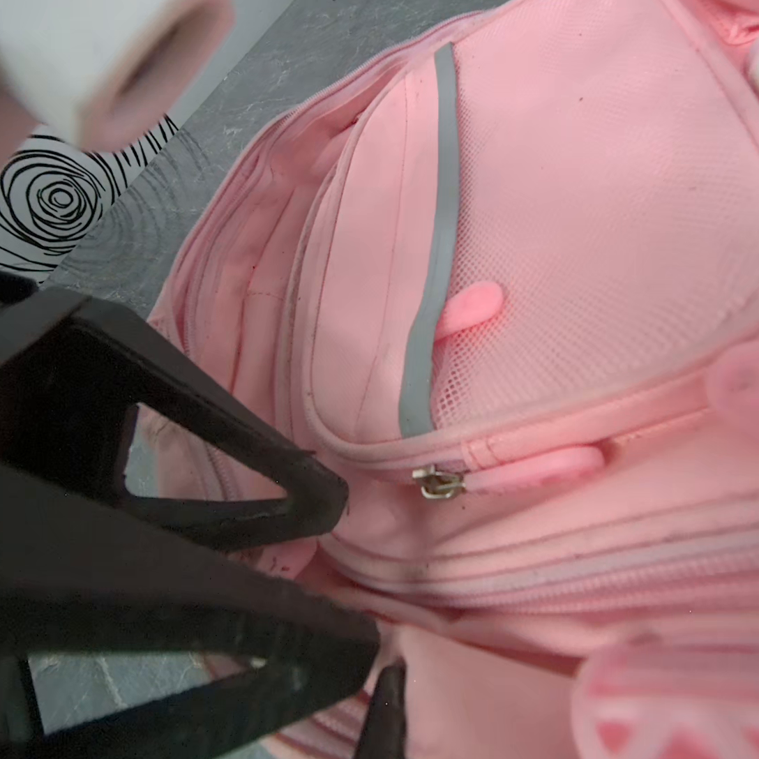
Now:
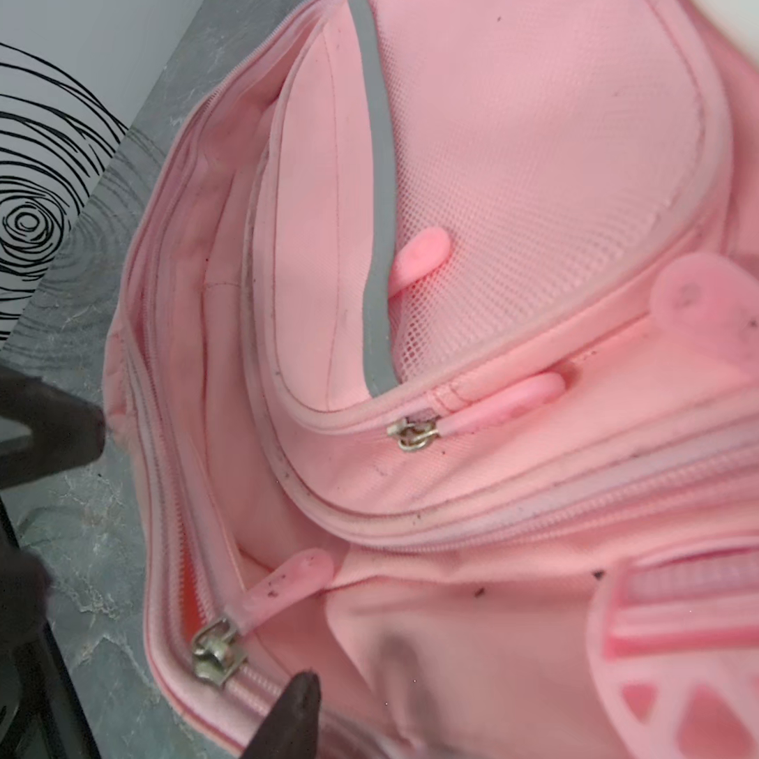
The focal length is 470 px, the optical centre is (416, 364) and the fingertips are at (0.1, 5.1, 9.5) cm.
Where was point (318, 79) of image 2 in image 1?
[393, 121]
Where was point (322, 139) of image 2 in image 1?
[388, 178]
